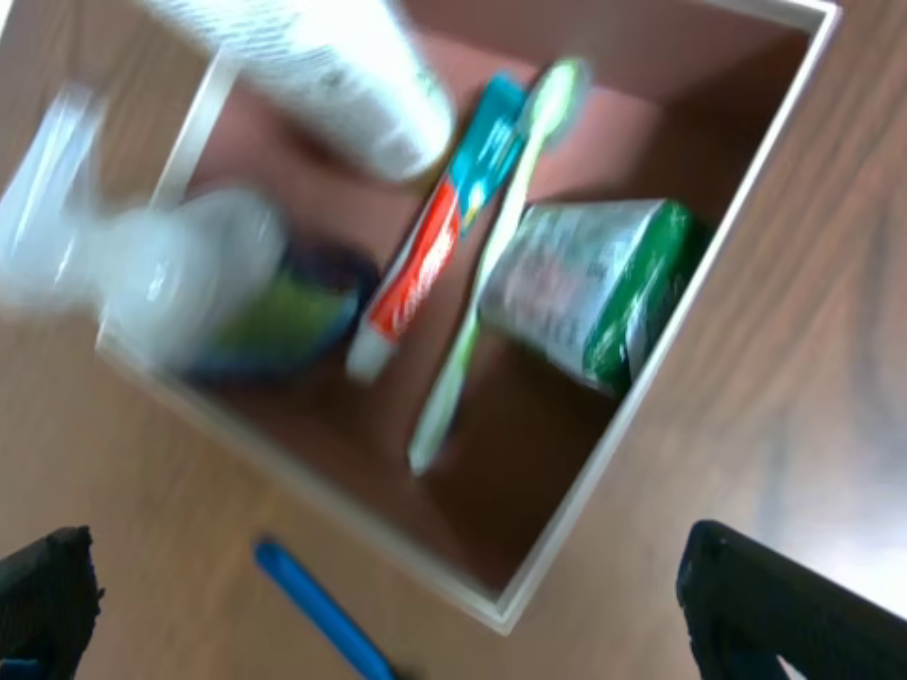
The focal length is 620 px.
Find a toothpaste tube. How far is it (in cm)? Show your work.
Location: (490, 148)
Edges: (362, 381), (520, 88)
Span in the image = √((520 - 362)² + (381 - 88)²) = 333 px
Real span ≈ 15.2 cm
Distance from the camera = focal length · real span / span in the image = 620 · 15.2 / 333 = 28.3 cm
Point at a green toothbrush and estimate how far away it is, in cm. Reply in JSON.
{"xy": [556, 95], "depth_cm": 26.0}
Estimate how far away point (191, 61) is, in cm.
36.8
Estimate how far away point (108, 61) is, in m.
0.40
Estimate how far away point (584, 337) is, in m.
0.19
